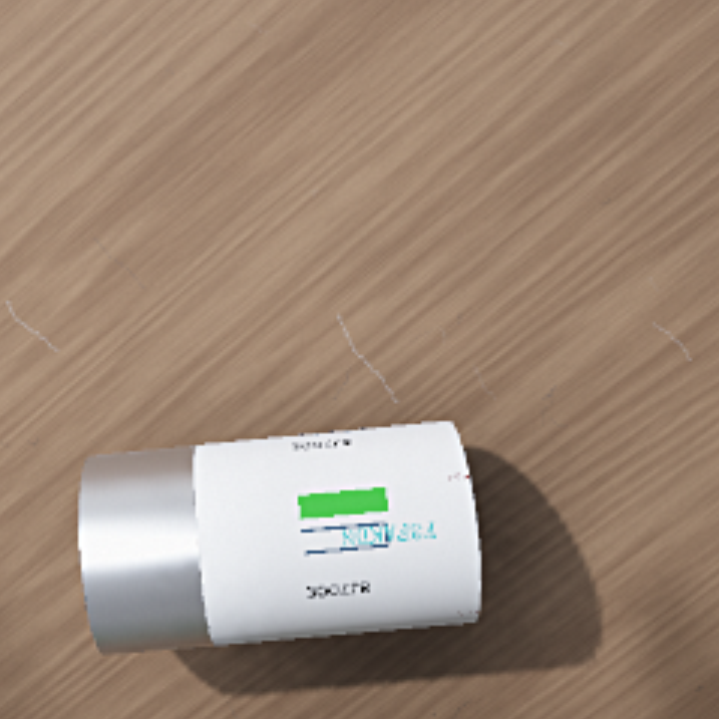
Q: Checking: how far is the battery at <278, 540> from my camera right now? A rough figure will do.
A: Approximately 169 mm
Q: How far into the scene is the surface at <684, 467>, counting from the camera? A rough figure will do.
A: Approximately 207 mm
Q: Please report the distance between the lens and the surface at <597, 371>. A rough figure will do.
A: Approximately 203 mm
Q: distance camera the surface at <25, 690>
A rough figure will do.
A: Approximately 203 mm
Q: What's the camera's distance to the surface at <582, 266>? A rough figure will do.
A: Approximately 200 mm
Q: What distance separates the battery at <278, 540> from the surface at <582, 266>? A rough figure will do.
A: Approximately 74 mm
